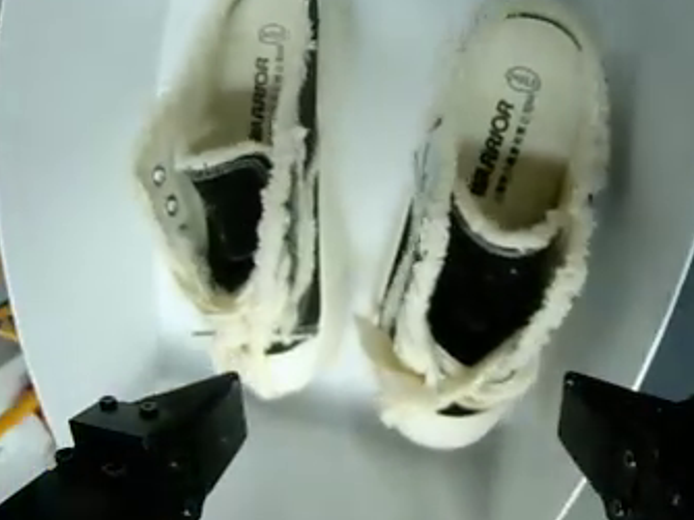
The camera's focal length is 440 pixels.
Operator: Based on this photo, what's the distance between the surface at (357, 255) and the surface at (365, 125) in centimeters? Tell me briefly.
Robot: My estimate is 8.0 centimeters.
Operator: Camera distance of the surface at (415, 46) in centimeters? Tell me briefly.
Robot: 22.0 centimeters, roughly.
Operator: From where this photo was taken, how far away is the surface at (338, 172) in centimeters? Tell me briefly.
Robot: It's 25.7 centimeters away.
